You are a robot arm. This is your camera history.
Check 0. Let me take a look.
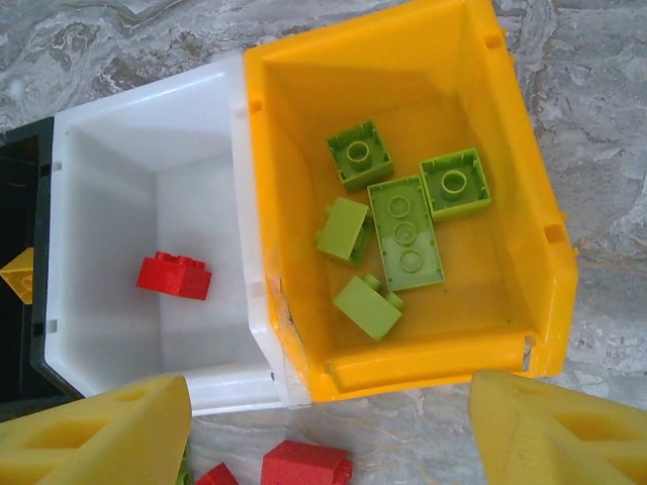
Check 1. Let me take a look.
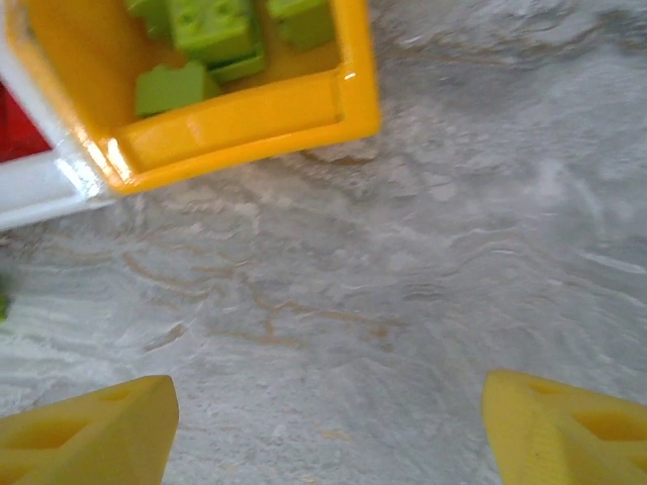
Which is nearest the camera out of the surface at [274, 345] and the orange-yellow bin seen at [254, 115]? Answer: Looks like the orange-yellow bin seen at [254, 115].
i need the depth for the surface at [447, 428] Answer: Estimated at 6.4 in.
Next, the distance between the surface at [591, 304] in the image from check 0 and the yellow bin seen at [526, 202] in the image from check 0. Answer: It comes to 3.7 in.
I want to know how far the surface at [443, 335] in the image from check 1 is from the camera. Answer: Close to 6.6 in.
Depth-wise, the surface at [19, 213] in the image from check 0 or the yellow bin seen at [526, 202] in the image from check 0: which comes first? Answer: the yellow bin seen at [526, 202] in the image from check 0
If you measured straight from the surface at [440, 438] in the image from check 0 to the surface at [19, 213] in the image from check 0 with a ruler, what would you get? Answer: Straight line: 13.5 in.
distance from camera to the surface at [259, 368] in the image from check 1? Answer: About 7.1 in.
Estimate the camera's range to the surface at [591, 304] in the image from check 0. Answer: It's 8.2 in away.
